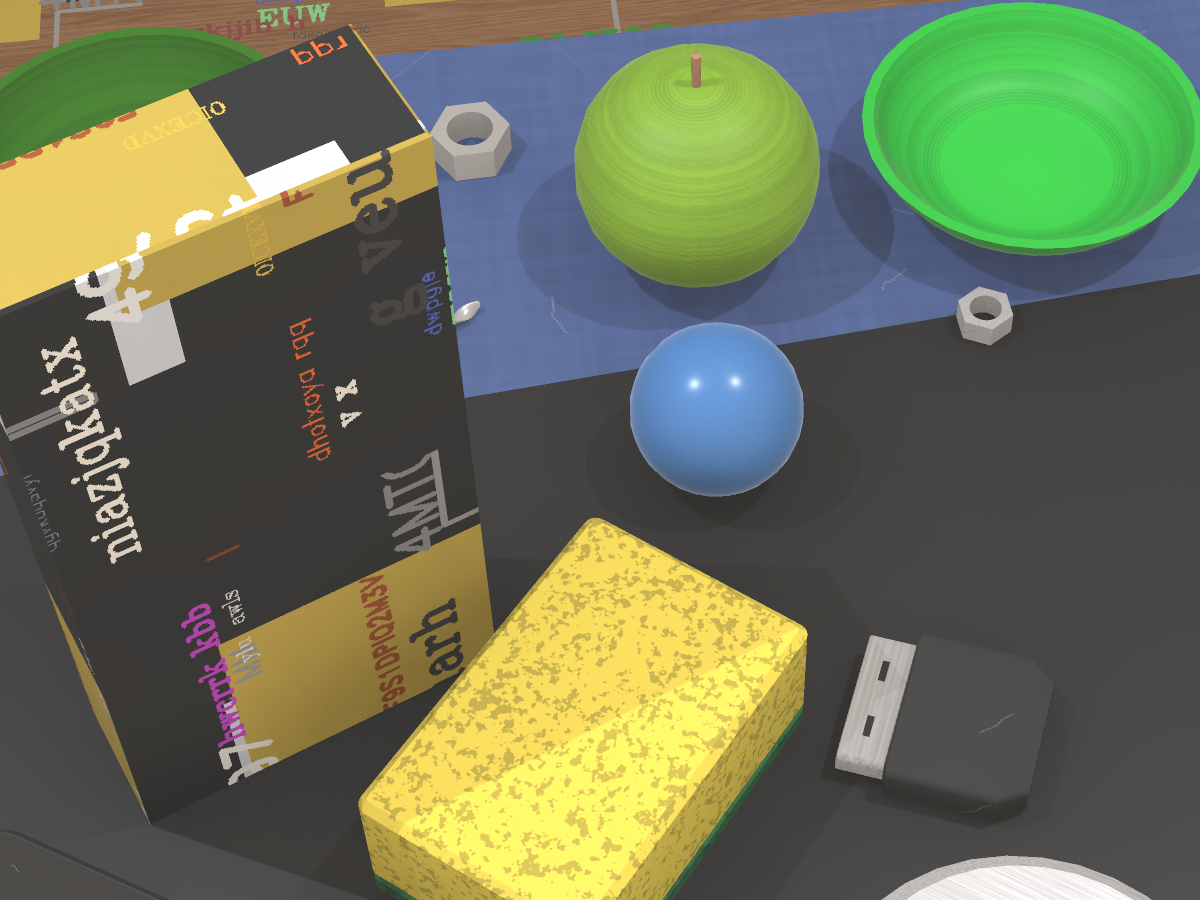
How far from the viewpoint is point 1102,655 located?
0.60 meters

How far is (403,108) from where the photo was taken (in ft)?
1.53

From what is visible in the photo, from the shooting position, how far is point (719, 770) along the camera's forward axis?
21.71 inches

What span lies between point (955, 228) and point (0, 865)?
0.937 ft

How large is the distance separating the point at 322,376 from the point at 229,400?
0.02m

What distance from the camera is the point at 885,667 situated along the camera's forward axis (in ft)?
1.94

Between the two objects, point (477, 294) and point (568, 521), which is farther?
point (477, 294)

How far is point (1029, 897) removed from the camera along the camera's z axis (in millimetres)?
444

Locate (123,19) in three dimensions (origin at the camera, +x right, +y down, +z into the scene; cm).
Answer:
(-30.8, -27.8, 163.5)

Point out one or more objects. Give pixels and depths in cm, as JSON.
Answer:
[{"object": "ball", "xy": [716, 409], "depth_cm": 60.2}, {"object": "nut", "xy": [986, 305], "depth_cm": 66.4}]

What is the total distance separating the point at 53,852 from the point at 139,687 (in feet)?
0.18

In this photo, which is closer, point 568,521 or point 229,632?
point 229,632

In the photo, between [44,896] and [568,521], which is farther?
[568,521]

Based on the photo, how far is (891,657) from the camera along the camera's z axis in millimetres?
593

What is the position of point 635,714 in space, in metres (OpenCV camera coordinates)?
(0.008, 0.058, 0.552)

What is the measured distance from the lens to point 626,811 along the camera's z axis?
0.54 m

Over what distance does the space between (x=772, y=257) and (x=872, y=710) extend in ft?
0.43

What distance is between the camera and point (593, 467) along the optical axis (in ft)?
2.10
